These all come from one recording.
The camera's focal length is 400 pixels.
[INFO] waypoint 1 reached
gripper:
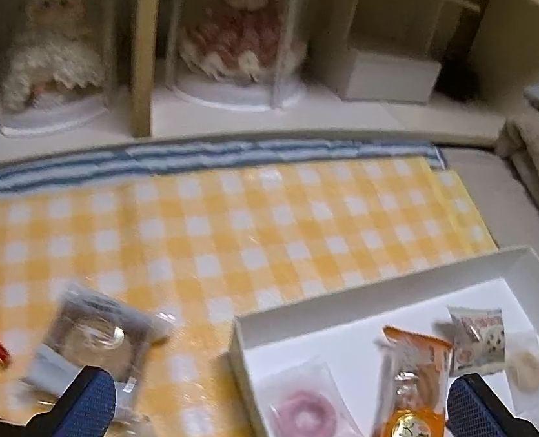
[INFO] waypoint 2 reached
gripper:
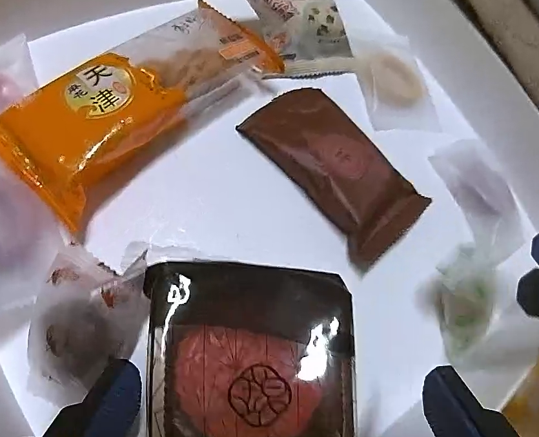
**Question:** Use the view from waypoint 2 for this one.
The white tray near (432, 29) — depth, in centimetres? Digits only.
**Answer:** 23.5

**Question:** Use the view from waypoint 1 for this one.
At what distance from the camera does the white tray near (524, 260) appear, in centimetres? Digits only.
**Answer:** 32.9

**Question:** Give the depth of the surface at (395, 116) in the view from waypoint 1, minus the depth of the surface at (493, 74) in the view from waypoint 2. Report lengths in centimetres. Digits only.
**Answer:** 28.5

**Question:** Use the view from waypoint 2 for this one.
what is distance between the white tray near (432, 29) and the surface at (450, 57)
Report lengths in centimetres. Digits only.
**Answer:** 2.3

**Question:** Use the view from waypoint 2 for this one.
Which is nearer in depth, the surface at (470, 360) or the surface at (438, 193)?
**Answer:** surface at (470, 360)

